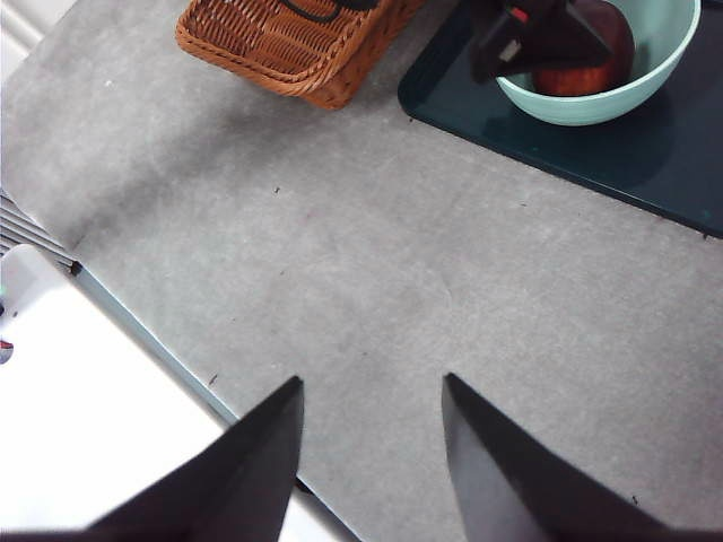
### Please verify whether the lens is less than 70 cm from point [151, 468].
Yes

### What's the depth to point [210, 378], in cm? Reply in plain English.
Seen from the camera, point [210, 378] lies at a depth of 37.0 cm.

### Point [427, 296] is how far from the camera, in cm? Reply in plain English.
From the viewpoint of this photo, point [427, 296] is 33.3 cm away.

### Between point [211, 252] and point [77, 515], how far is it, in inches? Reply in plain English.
From point [77, 515] to point [211, 252] it is 8.4 in.

